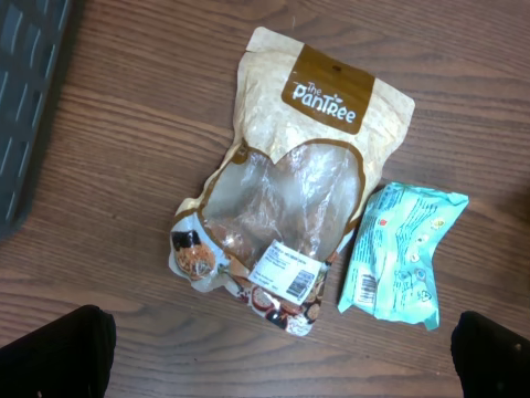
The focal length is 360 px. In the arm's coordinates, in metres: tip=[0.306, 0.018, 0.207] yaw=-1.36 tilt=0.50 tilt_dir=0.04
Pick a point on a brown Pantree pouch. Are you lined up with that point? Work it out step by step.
Brown Pantree pouch: at (261, 232)
Spot straight below the gripper: (256, 252)
Offset right in the picture ≈ 0.002 m
Offset up in the picture ≈ 0.016 m
Picture right, in the arm's axes = (cos(yaw), sin(yaw)) = (cos(-1.36), sin(-1.36)) = (0.209, -0.978)
Picture up, in the arm's axes = (-sin(yaw), cos(yaw)) = (0.978, 0.209)
Move = offset right · picture right + offset up · picture up = 0.002 · (0.209, -0.978) + 0.016 · (0.978, 0.209) = (0.016, 0.001) m
Target = tip + move = (0.306, 0.018) + (0.016, 0.001) = (0.322, 0.019) m
Length of the move = √(0.016² + 0.001²) = 0.016 m
Lined up (within 0.02 m)? 0.016 < 0.02, so yes
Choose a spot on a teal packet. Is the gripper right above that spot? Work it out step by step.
Teal packet: at (413, 211)
Spot straight below the gripper: (256, 252)
Offset right in the picture ≈ 0.124 m
Offset up in the picture ≈ 0.034 m
Picture right, in the arm's axes = (cos(yaw), sin(yaw)) = (cos(-1.36), sin(-1.36)) = (0.209, -0.978)
Picture up, in the arm's axes = (-sin(yaw), cos(yaw)) = (0.978, 0.209)
Move = offset right · picture right + offset up · picture up = 0.124 · (0.209, -0.978) + 0.034 · (0.978, 0.209) = (0.059, -0.114) m
Target = tip + move = (0.306, 0.018) + (0.059, -0.114) = (0.365, -0.096) m
Length of the move = √(0.059² + (-0.114)²) = 0.128 m
Lined up (within 0.02 m)? 0.128 ≥ 0.02, so no
